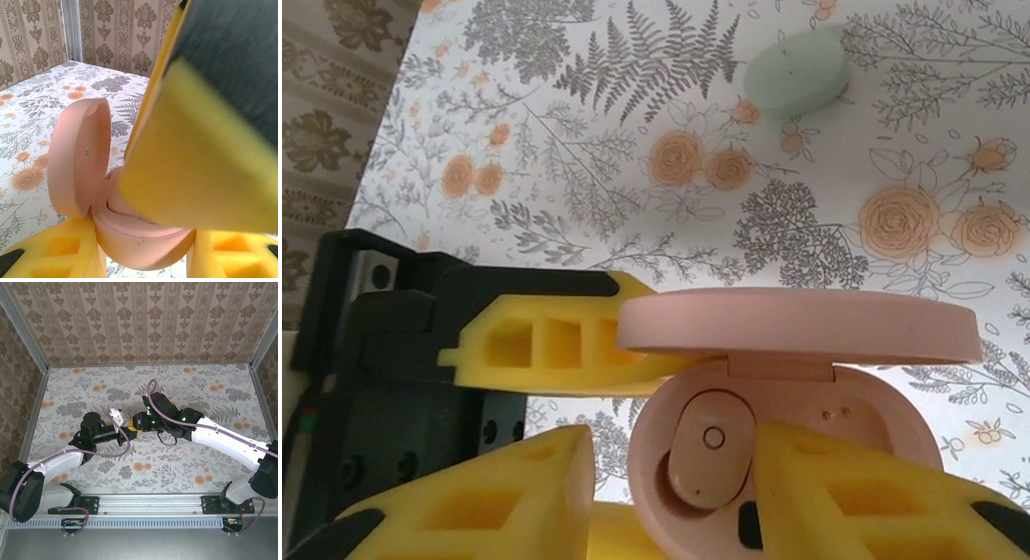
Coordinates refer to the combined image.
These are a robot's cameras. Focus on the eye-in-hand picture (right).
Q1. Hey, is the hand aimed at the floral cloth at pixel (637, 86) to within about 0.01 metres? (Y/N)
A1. N

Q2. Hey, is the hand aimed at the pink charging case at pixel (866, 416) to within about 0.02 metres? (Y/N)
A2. N

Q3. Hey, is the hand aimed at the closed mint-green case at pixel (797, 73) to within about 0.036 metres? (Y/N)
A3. N

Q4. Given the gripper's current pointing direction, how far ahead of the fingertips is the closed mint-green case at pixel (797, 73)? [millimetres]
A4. 239 millimetres

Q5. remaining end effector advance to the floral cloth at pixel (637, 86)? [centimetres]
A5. 32.9 centimetres

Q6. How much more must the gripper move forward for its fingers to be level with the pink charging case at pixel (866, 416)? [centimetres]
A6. 0.8 centimetres

